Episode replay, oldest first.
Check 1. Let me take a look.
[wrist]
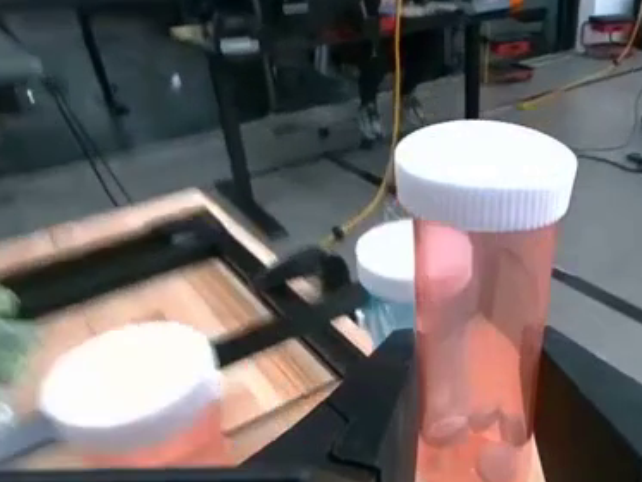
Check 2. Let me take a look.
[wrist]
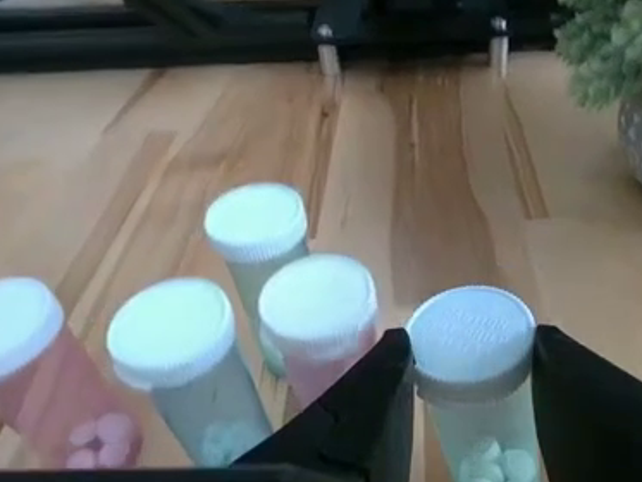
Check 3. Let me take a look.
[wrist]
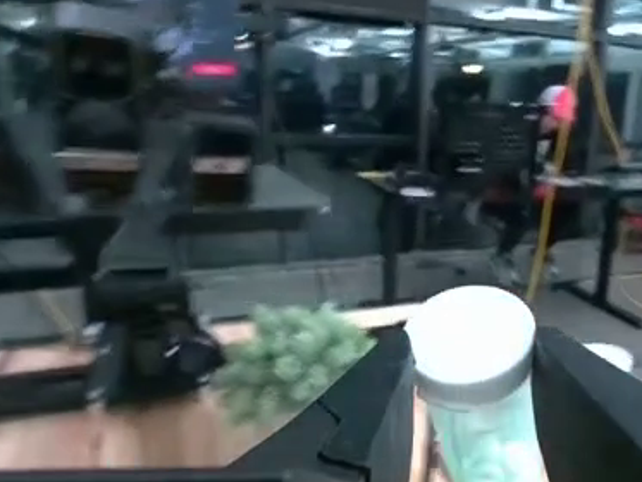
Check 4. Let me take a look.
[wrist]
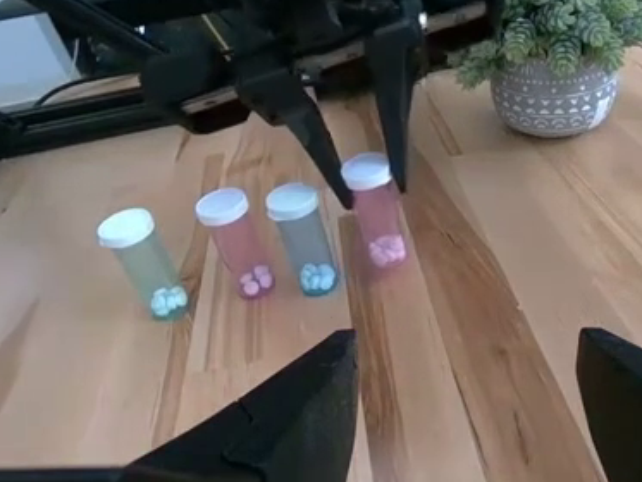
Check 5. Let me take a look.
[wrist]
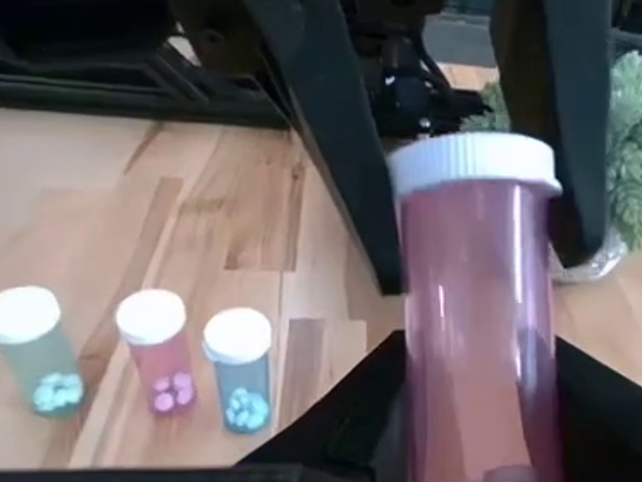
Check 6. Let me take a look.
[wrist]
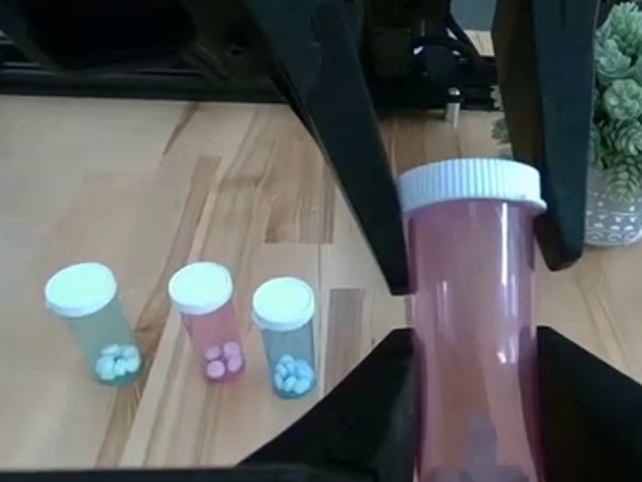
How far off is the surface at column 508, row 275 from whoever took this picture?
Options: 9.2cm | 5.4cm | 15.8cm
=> 9.2cm
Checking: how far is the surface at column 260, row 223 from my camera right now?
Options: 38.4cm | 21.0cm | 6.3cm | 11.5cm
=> 38.4cm
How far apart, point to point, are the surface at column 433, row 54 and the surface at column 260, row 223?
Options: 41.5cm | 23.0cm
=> 23.0cm
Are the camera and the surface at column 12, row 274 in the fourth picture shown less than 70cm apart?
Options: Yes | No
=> Yes
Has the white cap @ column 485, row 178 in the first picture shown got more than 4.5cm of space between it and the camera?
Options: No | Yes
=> Yes
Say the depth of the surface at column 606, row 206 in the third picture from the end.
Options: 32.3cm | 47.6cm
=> 32.3cm
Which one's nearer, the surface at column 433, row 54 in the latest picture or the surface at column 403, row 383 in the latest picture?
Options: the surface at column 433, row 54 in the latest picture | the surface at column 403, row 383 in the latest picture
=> the surface at column 403, row 383 in the latest picture
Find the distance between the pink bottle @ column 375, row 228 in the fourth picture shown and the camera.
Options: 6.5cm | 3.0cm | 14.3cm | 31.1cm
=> 31.1cm
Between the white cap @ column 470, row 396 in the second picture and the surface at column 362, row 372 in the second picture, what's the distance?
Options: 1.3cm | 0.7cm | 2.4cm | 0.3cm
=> 2.4cm
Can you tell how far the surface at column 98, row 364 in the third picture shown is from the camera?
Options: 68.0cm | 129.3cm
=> 68.0cm
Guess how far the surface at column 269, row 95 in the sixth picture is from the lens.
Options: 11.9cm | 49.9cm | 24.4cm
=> 49.9cm
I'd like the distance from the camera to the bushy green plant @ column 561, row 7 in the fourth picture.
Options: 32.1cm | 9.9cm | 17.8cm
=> 32.1cm
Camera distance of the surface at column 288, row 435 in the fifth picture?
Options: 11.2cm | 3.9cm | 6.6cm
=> 6.6cm
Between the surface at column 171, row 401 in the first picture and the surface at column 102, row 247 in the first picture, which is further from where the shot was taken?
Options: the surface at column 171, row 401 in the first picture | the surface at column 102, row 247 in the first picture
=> the surface at column 102, row 247 in the first picture
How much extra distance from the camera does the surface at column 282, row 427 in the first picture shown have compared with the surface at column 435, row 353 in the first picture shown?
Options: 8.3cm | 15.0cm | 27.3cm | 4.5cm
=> 27.3cm
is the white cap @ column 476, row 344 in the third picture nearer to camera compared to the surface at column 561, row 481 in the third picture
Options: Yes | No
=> No
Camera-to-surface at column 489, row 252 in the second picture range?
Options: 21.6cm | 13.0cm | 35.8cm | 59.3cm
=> 21.6cm
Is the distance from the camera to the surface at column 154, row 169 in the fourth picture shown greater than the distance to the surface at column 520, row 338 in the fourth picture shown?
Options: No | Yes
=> Yes
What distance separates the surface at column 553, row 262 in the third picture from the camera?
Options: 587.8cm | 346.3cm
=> 346.3cm
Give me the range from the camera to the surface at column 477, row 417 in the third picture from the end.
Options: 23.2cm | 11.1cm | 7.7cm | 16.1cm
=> 23.2cm
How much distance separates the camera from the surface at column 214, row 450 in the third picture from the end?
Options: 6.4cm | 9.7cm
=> 6.4cm
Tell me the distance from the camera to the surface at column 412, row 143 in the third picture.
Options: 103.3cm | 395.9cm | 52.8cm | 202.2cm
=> 395.9cm
